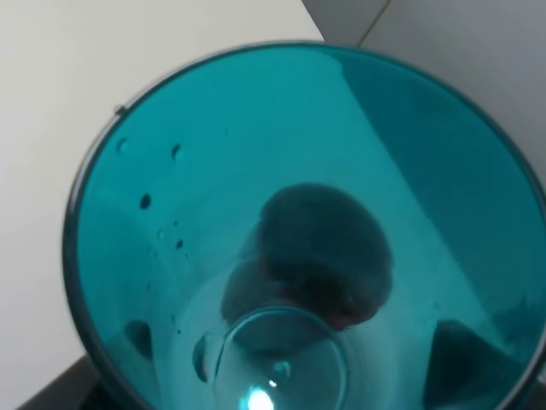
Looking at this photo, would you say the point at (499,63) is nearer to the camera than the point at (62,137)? no
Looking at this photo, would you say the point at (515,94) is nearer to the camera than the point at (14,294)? no
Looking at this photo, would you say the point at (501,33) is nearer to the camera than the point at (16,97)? no
